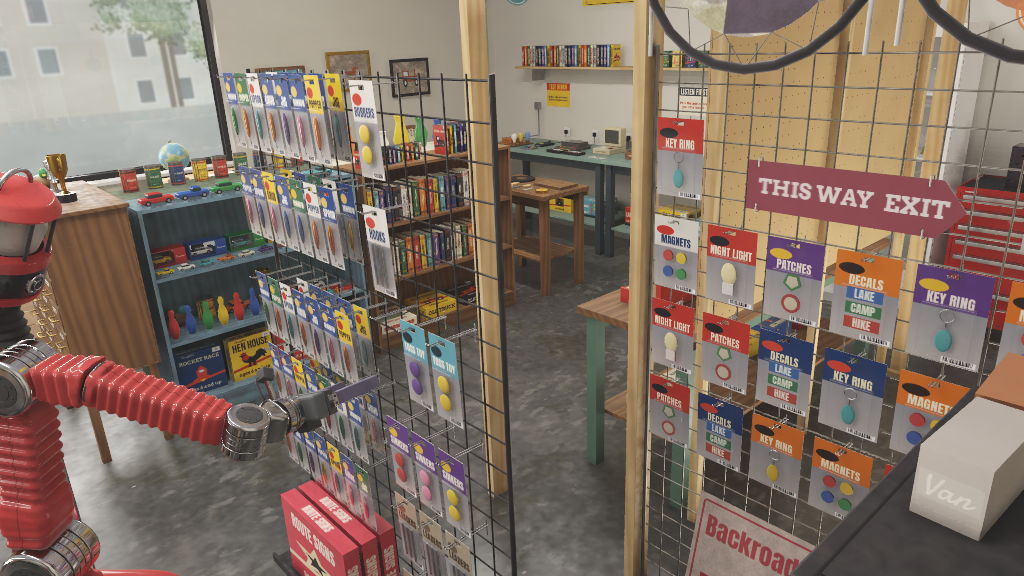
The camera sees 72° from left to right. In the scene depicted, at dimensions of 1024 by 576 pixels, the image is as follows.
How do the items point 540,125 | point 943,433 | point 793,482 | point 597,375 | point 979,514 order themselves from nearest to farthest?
1. point 979,514
2. point 943,433
3. point 793,482
4. point 597,375
5. point 540,125

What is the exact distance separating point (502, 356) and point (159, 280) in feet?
9.138

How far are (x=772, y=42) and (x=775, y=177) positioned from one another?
3.310 ft

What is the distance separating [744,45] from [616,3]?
4223mm

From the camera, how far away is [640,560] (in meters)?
2.603

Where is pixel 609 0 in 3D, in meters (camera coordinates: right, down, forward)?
(0.876, -2.583, 6.379)

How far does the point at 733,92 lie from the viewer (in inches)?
97.88

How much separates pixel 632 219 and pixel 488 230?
76.5 centimetres

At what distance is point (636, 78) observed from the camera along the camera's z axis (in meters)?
2.021

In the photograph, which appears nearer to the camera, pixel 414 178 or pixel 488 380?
pixel 488 380

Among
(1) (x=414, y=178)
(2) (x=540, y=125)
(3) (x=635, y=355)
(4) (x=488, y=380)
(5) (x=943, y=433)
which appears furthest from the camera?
(2) (x=540, y=125)

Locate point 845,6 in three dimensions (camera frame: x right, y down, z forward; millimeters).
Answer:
(1350, -1139, 2873)

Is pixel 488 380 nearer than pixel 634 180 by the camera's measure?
No

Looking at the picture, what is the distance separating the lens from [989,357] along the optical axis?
168.00 inches

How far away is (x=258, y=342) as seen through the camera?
4.115m

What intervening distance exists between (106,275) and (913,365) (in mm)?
4406

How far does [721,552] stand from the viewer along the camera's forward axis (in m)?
2.245

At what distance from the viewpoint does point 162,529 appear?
9.995ft

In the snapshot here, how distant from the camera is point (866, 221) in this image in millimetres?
1684

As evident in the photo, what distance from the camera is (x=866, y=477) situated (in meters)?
1.807

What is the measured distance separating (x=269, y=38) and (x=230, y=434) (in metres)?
5.711

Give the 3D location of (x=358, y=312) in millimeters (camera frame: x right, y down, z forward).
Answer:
(-369, 59, 1707)

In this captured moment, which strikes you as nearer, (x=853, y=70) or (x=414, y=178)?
(x=853, y=70)
